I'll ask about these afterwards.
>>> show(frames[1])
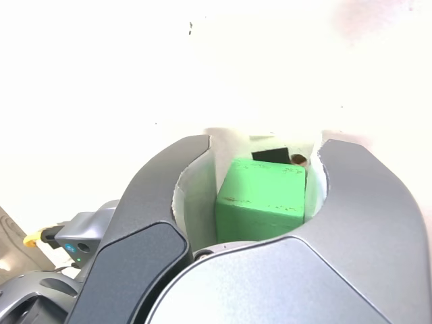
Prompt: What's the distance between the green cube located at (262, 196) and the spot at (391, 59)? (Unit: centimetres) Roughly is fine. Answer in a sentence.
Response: It's about 8cm.

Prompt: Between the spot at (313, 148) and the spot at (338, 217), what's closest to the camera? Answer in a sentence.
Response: The spot at (338, 217) is closer.

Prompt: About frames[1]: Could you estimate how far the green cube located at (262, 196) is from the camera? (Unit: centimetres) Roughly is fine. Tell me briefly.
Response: Close to 11cm.

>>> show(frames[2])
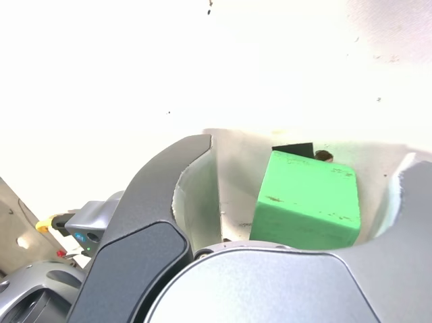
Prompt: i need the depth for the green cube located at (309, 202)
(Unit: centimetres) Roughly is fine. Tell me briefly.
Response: 11cm from the camera.

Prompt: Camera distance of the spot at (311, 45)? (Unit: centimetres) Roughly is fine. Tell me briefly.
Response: Estimated at 10cm.

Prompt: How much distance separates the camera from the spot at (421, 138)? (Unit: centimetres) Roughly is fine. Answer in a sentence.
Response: It's roughly 11cm from the lens.

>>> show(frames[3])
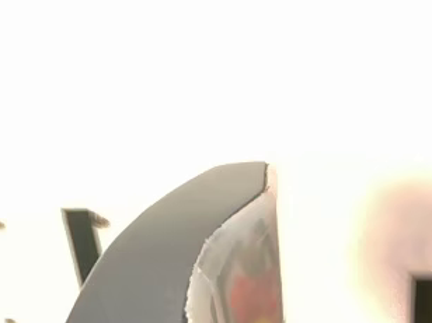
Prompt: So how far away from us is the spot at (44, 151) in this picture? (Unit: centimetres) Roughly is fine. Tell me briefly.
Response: About 30cm.

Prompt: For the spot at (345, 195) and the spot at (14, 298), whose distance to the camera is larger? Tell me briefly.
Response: Farther: the spot at (14, 298)

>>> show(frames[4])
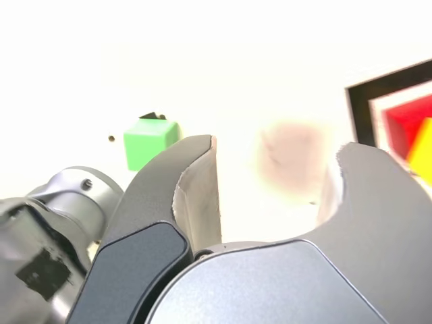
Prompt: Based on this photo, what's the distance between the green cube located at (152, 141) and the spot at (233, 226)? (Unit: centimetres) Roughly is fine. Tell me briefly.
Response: About 14cm, straight-line.

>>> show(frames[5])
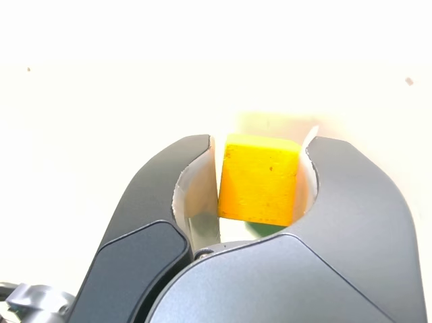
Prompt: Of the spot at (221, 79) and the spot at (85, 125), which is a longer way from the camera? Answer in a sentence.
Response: The spot at (85, 125) is deeper.

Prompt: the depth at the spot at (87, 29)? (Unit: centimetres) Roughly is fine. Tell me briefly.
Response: Close to 17cm.

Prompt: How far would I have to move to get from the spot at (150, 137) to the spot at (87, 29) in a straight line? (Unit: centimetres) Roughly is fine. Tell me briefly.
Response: 9cm

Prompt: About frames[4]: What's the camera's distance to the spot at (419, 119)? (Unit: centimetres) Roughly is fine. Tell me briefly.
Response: Somewhere near 20cm.

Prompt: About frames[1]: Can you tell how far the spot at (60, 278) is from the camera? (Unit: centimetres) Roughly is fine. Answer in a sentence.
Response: I'd say 15cm.

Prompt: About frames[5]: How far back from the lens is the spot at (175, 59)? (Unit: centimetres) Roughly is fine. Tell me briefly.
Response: Estimated at 17cm.

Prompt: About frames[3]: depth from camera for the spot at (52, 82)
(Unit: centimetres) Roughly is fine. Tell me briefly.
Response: 29cm or so.

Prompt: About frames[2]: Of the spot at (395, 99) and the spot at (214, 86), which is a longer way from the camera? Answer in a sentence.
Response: The spot at (214, 86) is deeper.

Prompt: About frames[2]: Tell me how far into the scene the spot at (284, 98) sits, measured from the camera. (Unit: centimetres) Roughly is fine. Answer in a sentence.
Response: I'd say 12cm.

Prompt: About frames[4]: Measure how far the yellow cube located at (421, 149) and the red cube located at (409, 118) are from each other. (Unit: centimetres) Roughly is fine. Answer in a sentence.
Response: That's roughly 3cm.

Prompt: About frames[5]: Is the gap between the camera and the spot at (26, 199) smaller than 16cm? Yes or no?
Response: no

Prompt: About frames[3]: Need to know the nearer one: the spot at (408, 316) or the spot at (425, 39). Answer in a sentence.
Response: That's the spot at (425, 39).

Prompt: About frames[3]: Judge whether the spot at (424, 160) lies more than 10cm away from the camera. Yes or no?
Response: yes

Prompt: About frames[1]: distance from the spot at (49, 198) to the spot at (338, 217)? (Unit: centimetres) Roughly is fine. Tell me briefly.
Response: approx 25cm

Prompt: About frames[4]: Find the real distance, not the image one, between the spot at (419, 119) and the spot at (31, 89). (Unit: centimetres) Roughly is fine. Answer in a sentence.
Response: The distance is about 35cm.

